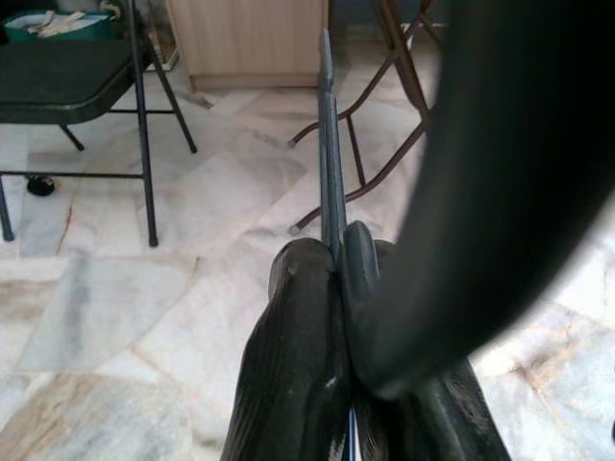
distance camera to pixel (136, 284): 96 cm.
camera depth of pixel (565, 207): 5 cm.
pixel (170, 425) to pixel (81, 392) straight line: 21 cm.
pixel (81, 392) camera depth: 79 cm.
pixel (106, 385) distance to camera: 80 cm.
